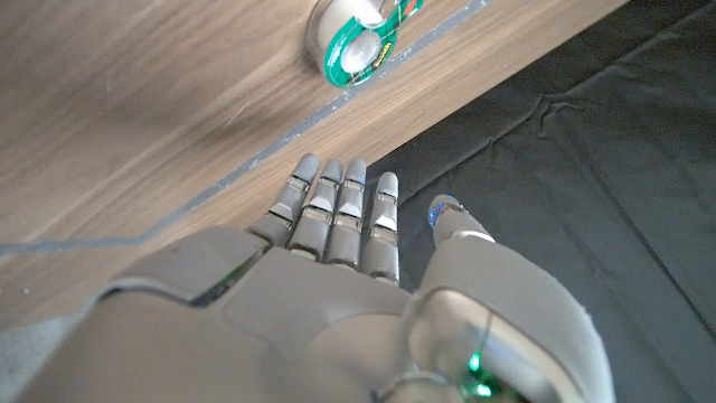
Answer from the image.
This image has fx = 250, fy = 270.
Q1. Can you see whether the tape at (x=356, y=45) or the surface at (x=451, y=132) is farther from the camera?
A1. The farther one is the surface at (x=451, y=132).

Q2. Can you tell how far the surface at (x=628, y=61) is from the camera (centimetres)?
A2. Close to 44.7 centimetres.

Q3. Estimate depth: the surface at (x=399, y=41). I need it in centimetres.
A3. Depth: 21.1 centimetres.

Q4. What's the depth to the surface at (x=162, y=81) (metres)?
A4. Close to 0.136 metres.

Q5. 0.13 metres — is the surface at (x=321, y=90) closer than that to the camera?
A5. no

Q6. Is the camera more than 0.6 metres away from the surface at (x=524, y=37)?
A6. no

